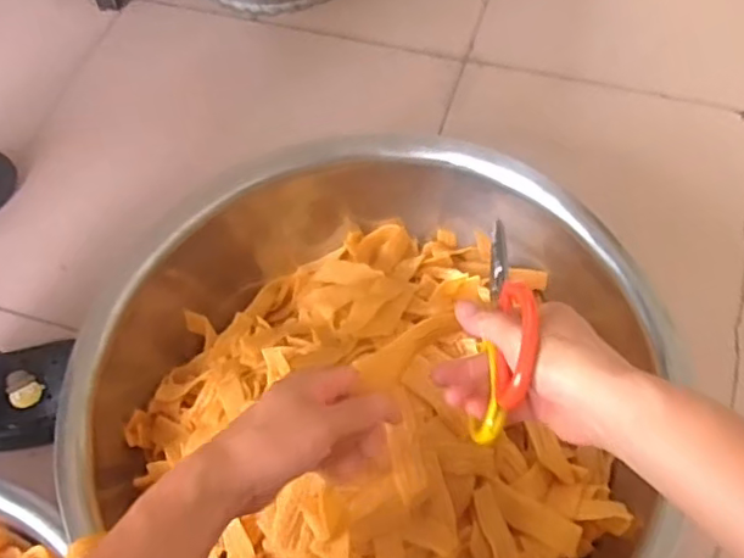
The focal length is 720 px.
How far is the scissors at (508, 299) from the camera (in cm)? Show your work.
Opposite edges: (501, 221), (479, 444)
True span across the view ~ 16.0 cm
Apparent span = sqrt((501 - 479)**2 + (444 - 221)**2) = 224 px
Distance from the camera = focal length * true span / apparent span = 720 * 16.0 / 224 = 51.4 cm
